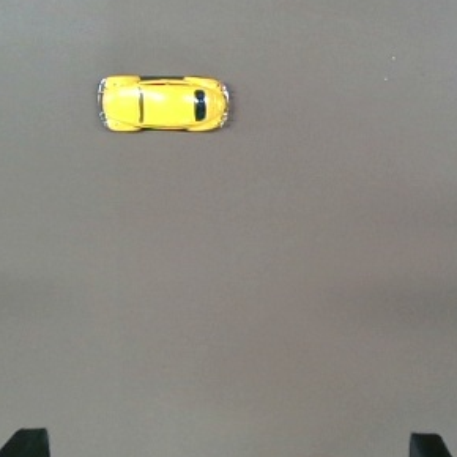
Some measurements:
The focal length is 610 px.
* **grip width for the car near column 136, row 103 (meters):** 0.045
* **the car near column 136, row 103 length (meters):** 0.109
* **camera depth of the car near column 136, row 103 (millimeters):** 510
